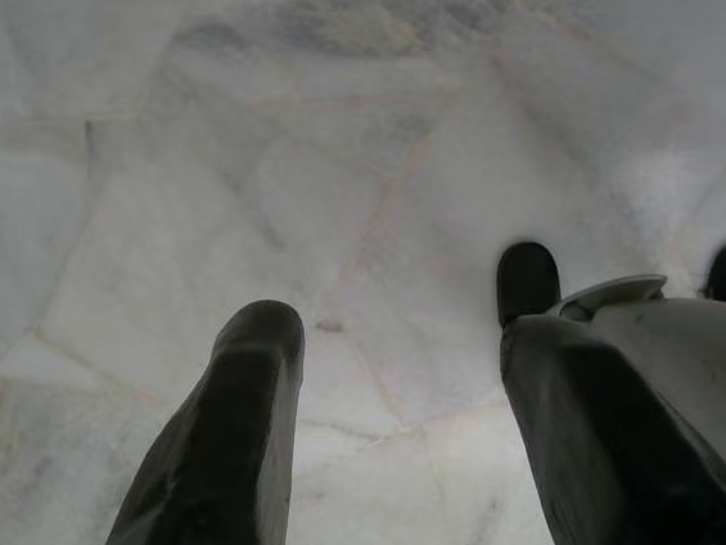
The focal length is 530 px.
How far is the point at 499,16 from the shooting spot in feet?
1.992

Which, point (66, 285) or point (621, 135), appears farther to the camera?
point (66, 285)

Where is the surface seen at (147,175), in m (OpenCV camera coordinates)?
(-0.268, -0.121, 0.651)

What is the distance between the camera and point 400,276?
641 mm

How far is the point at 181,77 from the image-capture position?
0.635 m

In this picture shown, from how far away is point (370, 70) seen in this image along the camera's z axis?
0.620 metres

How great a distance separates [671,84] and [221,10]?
1.734ft

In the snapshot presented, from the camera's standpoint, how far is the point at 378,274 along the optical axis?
2.108 ft

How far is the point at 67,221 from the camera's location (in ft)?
2.176

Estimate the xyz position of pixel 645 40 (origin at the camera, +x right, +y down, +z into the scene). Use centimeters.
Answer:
(32.1, -26.3, 60.0)

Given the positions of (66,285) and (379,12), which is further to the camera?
(66,285)

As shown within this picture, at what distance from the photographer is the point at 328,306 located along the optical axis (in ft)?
2.133

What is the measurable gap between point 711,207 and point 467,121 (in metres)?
0.300

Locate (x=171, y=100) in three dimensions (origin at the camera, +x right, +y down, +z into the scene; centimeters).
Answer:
(-23.3, -20.9, 63.9)

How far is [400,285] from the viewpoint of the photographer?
0.642m

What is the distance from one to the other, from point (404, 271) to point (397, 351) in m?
0.098

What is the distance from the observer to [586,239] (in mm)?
626

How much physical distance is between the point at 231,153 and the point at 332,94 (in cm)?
14.1

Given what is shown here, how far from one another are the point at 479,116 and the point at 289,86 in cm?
22.8

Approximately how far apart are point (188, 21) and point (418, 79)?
0.931 ft
